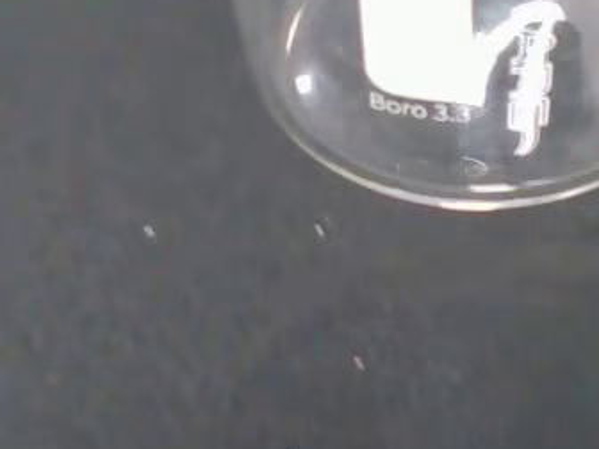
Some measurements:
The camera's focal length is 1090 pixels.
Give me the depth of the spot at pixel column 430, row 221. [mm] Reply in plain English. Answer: Along the camera's viewing axis, the spot at pixel column 430, row 221 is 178 mm out.
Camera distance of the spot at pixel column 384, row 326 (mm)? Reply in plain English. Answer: From the viewpoint of this photo, the spot at pixel column 384, row 326 is 166 mm away.
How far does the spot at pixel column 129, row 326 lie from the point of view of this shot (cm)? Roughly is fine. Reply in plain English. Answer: The camera is separated from the spot at pixel column 129, row 326 by 17 cm.
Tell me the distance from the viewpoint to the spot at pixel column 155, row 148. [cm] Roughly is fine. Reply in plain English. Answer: The distance between the lens and the spot at pixel column 155, row 148 is 20 cm.
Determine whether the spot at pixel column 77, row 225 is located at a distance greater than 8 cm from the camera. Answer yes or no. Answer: yes
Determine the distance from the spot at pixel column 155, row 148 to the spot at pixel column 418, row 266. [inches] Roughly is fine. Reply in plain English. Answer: The straight-line distance between the spot at pixel column 155, row 148 and the spot at pixel column 418, row 266 is 2 in.
